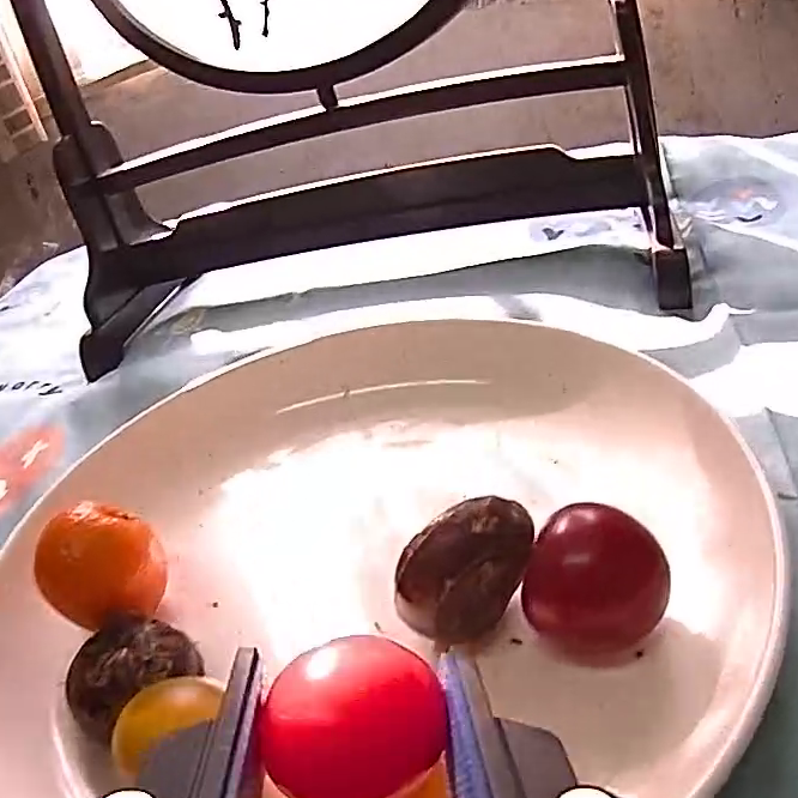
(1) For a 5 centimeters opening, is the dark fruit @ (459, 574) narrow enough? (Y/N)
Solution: Y
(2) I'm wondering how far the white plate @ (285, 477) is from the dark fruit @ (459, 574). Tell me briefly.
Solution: The dark fruit @ (459, 574) and the white plate @ (285, 477) sit about 12.0 centimeters from each other.
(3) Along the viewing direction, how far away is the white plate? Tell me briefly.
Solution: The camera is separated from the white plate by 28.8 centimeters.
